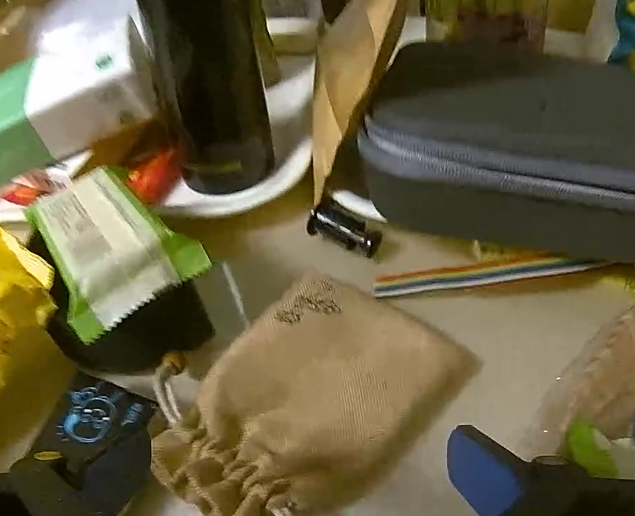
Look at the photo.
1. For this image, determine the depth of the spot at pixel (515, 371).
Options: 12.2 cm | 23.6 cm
23.6 cm
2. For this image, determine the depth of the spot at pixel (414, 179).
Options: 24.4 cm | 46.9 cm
24.4 cm
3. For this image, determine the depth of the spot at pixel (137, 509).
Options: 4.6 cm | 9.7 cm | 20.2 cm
20.2 cm
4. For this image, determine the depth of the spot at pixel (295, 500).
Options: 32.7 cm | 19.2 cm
19.2 cm
